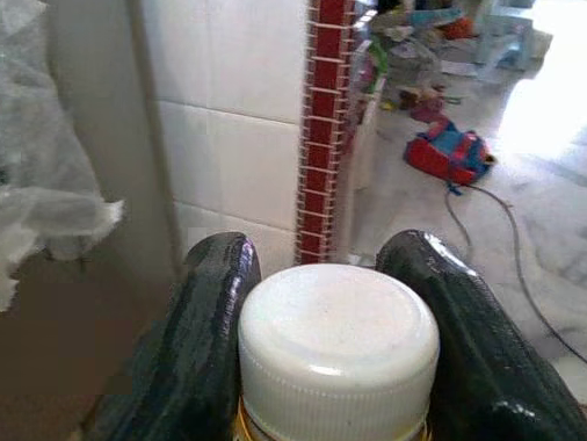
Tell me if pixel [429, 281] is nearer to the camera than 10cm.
Yep.
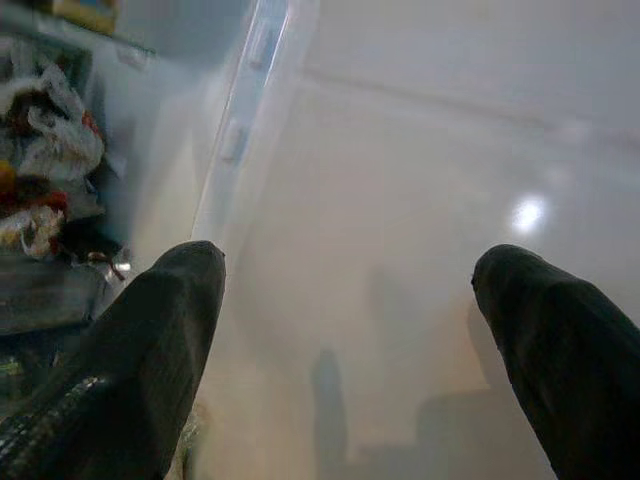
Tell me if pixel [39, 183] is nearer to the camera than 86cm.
Yep.
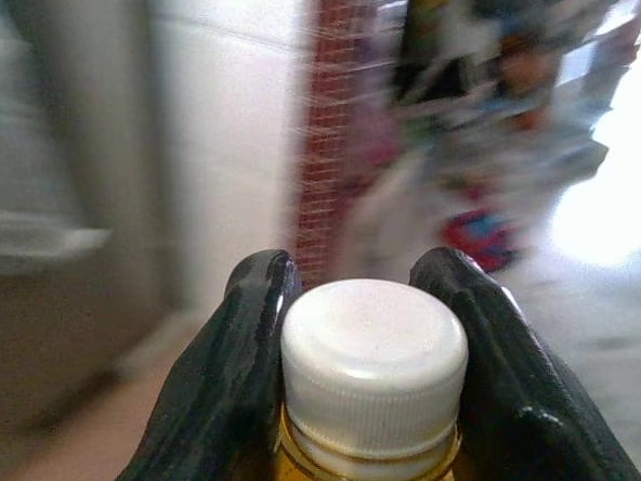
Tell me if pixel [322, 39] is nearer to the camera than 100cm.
Yep.
